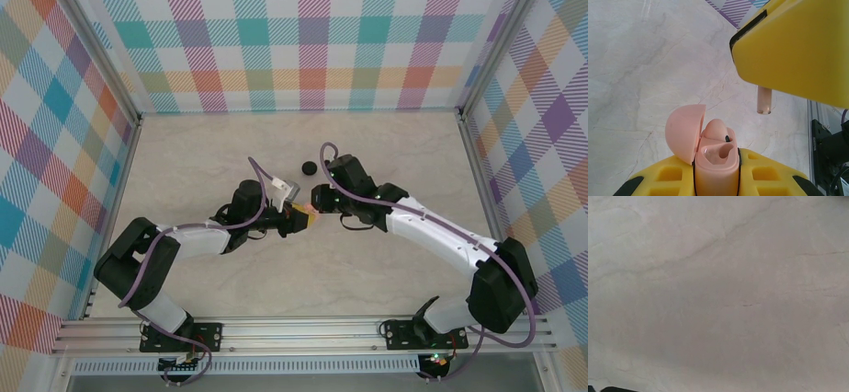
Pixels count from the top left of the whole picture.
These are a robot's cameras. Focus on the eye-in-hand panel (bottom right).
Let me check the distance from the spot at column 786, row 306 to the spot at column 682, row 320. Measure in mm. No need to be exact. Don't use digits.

one hundred four millimetres

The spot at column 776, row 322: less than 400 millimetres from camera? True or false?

true

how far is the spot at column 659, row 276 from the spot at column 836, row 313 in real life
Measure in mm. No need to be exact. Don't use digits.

one hundred eighty-four millimetres

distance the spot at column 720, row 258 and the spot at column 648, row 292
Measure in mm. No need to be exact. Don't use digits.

eighty-seven millimetres

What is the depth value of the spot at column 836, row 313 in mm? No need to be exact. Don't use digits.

two hundred forty-six millimetres

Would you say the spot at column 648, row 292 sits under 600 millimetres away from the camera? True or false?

true

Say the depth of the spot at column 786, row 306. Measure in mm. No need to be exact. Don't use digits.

two hundred sixty-seven millimetres

